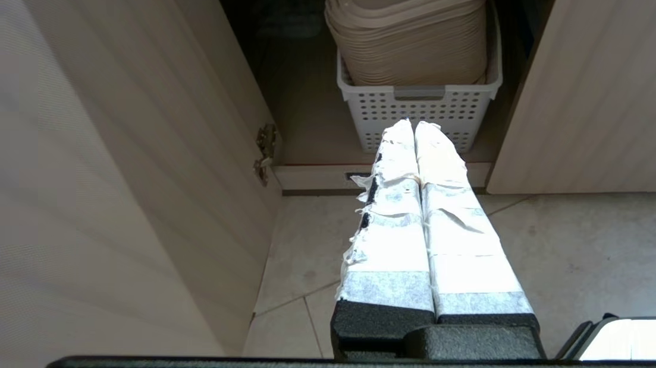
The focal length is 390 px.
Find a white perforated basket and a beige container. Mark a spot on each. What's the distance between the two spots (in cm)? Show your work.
White perforated basket: at (450, 105), depth ≈ 62.5 cm
Beige container: at (405, 12), depth ≈ 51.4 cm
Gap across the image ≈ 13.5 cm
Depth gap = 62.5 − 51.4 = 11.1 cm
Total distance = √(gap across the image² + depth gap²) = √(13.5² + 11.1²) = 17.5 cm
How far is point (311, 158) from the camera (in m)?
0.753
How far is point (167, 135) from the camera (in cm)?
41.1
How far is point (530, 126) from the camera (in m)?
0.556
